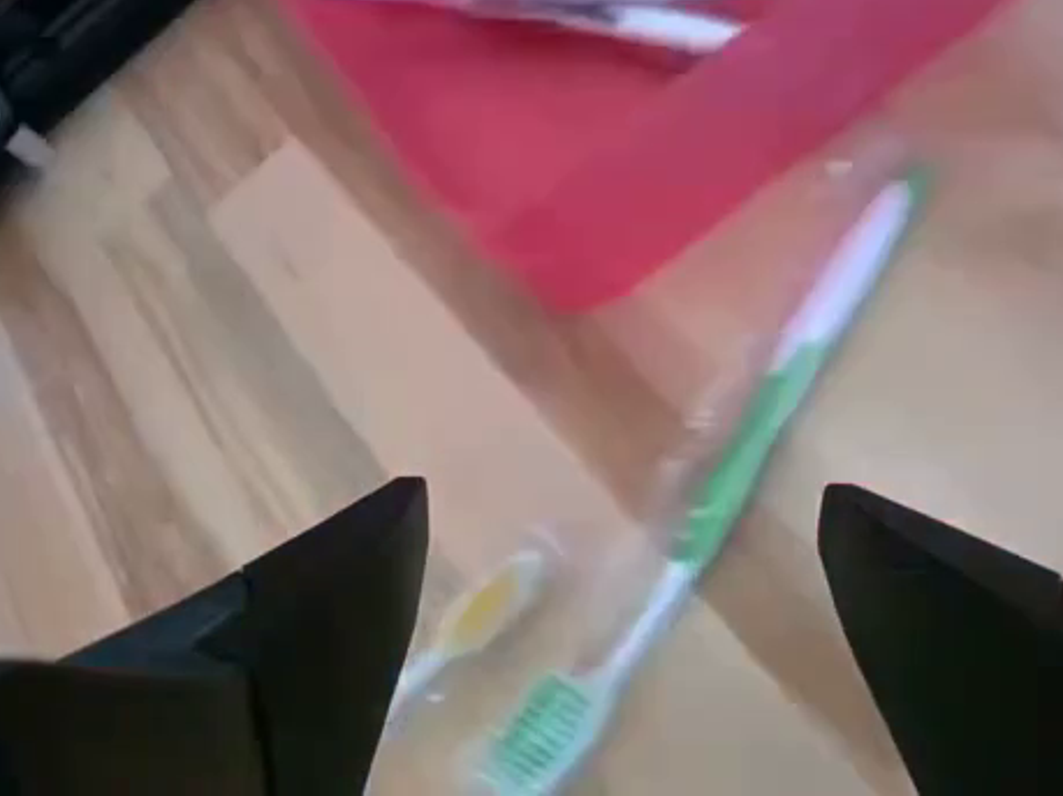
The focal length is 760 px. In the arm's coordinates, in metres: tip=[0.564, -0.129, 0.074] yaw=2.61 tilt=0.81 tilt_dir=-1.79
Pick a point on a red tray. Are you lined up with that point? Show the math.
Red tray: pixel (543, 114)
Going straight down, the gripper lands at: (700, 585)
Error right in the image ≈ -0.039 m
Error up in the image ≈ 0.147 m
Image right, in the arm's axes = (cos(yaw), sin(yaw)) = (cos(2.61), sin(2.61)) = (-0.862, 0.507)
Image up, in the arm's axes = (-sin(yaw), cos(yaw)) = (-0.507, -0.862)
Move = error right × image right + error up × image up = -0.039 × (-0.862, 0.507) + 0.147 × (-0.507, -0.862) = (-0.041, -0.146) m
New position = tip + move = (0.564, -0.129) + (-0.041, -0.146) = (0.523, -0.275) m
Distance to move = √((-0.041)² + (-0.146)²) = 0.152 m
Lined up (within 0.02 m)? 0.152 ≥ 0.02, so no
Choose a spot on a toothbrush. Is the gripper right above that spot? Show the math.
Toothbrush: pixel (538, 753)
Going straight down, the gripper lands at: (700, 585)
Error right in the image ≈ -0.041 m
Error up in the image ≈ -0.037 m
Image right, in the arm's axes = (cos(yaw), sin(yaw)) = (cos(2.61), sin(2.61)) = (-0.862, 0.507)
Image up, in the arm's axes = (-sin(yaw), cos(yaw)) = (-0.507, -0.862)
Move = error right × image right + error up × image up = -0.041 × (-0.862, 0.507) + (-0.037) × (-0.507, -0.862) = (0.054, 0.011) m
New position = tip + move = (0.564, -0.129) + (0.054, 0.011) = (0.618, -0.118) m
Distance to move = √(0.054² + 0.011²) = 0.055 m
Lined up (within 0.02 m)? 0.055 ≥ 0.02, so no
